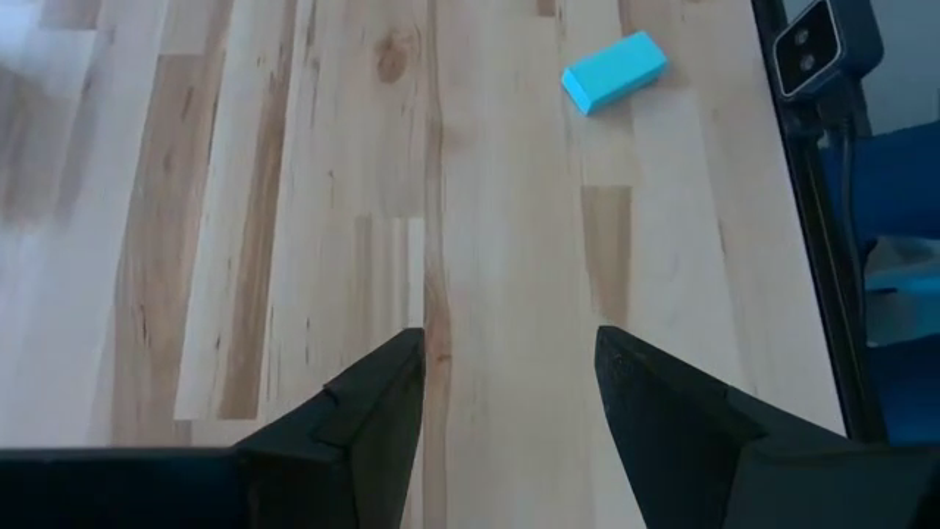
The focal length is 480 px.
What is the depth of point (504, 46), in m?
0.319
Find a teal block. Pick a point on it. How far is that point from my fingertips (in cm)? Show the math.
Where the fingertips would meet: pixel (517, 352), depth ≈ 11.0 cm
Teal block: pixel (624, 66), depth ≈ 29.9 cm
Forward = object depth - fingertip depth = 29.9 - 11.0 = 18.9 cm
Right of the fingertips ≈ 8.5 cm
Down from the fingertips ≈ -14.7 cm
Straight-line distance = √(forward² + right² + down²) = √(18.9² + 8.5² + (-14.7)²) = 25.4 cm
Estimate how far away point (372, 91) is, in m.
0.308
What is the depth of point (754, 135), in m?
0.304
